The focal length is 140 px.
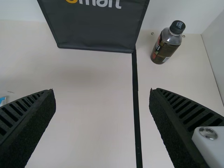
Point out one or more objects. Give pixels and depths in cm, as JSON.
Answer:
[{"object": "black cap", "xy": [177, 27], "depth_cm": 39.5}]

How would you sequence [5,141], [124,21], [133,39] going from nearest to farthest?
[5,141] < [124,21] < [133,39]

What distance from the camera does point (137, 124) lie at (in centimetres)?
42.5

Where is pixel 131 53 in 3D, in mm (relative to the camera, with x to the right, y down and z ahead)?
(77, -119, 543)

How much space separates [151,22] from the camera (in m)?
0.578

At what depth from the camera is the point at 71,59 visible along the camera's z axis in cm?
51.3

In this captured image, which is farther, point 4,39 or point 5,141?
point 4,39

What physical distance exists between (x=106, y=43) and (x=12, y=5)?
39.2 centimetres

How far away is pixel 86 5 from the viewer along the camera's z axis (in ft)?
1.230

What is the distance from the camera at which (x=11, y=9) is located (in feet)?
1.765

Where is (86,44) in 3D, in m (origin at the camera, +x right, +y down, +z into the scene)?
(-0.100, -0.148, 0.520)

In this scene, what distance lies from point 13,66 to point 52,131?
0.922 ft

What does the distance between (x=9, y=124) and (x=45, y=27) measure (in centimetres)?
60.3

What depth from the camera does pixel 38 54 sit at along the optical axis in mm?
512

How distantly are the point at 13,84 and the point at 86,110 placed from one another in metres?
0.262

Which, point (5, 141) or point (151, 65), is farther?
point (151, 65)

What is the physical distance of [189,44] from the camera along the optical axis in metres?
0.586

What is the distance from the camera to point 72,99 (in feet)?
1.460
